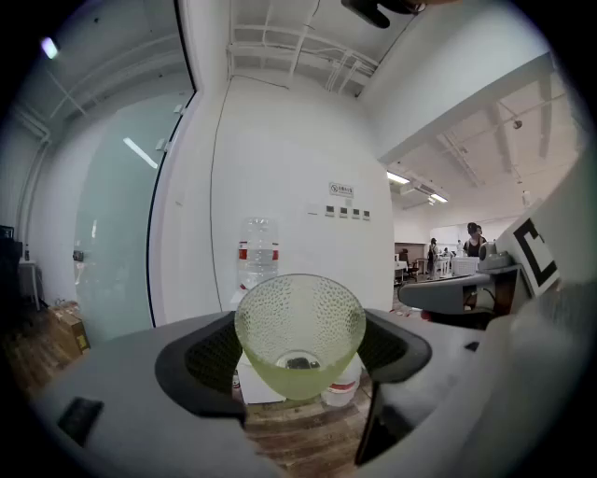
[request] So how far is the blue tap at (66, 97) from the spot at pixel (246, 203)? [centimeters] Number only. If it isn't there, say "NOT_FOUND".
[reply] NOT_FOUND
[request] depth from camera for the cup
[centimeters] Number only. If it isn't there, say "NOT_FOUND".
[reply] 10.6
